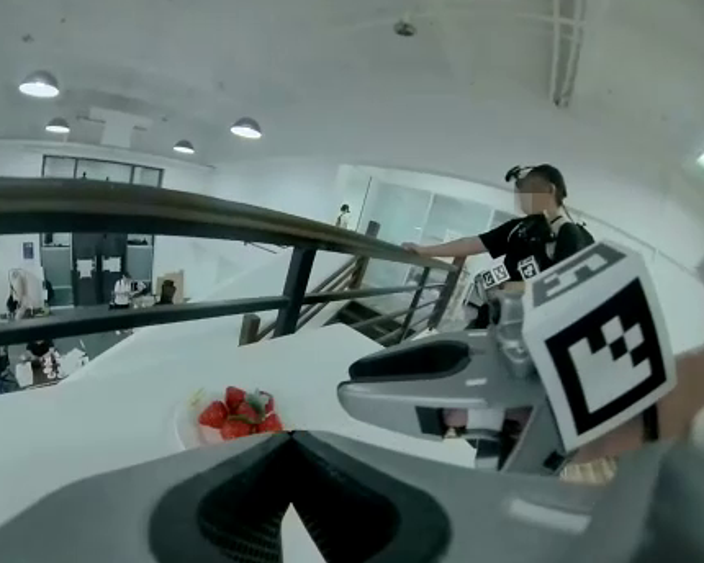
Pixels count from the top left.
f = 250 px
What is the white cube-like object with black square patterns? A fiducial marker cube
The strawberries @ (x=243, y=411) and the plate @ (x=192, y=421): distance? Roughly 66mm.
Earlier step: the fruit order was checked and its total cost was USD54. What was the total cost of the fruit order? USD54
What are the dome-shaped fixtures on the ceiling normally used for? Lighting the room
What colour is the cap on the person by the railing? Black
